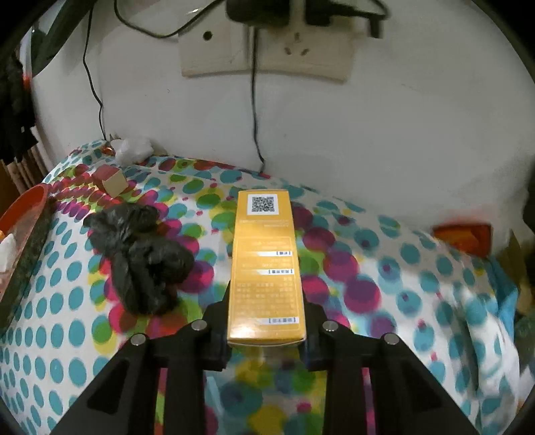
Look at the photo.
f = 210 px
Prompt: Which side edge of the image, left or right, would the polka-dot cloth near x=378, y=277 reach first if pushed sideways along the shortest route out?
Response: Right.

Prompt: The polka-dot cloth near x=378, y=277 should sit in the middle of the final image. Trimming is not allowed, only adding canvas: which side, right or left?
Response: Right.

